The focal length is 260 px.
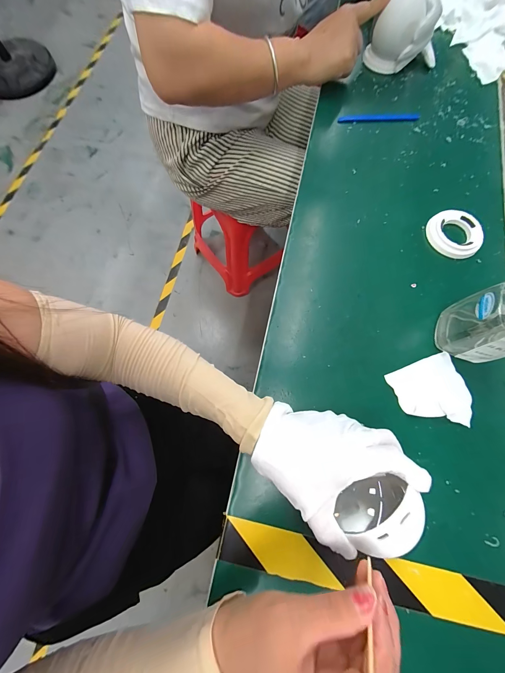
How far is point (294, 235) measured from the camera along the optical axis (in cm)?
35.8

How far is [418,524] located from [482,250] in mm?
364

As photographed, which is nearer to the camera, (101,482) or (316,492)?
(316,492)

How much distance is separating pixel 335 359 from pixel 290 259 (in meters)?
0.144

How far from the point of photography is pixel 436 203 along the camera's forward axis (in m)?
0.383

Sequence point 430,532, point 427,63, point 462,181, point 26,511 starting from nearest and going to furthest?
point 26,511
point 430,532
point 462,181
point 427,63

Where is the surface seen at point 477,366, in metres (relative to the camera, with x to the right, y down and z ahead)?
(0.270, 0.036, 0.313)

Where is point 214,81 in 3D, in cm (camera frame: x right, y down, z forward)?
(-5.5, -37.2, 38.0)

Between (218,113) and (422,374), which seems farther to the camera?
(218,113)

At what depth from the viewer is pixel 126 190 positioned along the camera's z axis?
4.275ft

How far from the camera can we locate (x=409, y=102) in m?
0.446

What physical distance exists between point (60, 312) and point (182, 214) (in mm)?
1210

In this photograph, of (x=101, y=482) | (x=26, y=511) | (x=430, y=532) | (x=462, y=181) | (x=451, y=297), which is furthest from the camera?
(x=462, y=181)

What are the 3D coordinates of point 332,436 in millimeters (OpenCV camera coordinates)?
(71, 88, 230)

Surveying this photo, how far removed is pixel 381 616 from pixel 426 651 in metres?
0.181

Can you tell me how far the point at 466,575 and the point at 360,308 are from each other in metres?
0.290

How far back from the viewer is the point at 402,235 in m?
0.365

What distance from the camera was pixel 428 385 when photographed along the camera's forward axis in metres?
0.301

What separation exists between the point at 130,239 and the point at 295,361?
4.193 ft

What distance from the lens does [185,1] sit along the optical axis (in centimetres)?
32.1

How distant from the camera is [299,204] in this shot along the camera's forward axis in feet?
1.237

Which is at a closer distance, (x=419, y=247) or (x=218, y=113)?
(x=419, y=247)

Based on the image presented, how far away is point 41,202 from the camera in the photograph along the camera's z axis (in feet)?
4.318
